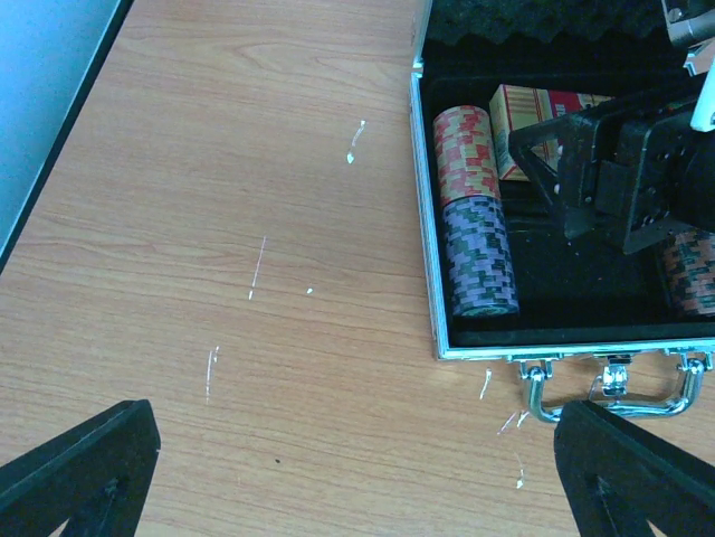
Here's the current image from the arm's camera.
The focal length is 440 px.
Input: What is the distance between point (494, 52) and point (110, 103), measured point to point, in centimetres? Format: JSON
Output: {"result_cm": 30.1}
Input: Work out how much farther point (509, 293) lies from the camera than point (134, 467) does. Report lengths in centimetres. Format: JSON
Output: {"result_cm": 16.7}
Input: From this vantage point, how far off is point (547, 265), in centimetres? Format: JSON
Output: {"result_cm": 29.6}
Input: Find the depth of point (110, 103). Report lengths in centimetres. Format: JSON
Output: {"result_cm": 35.0}
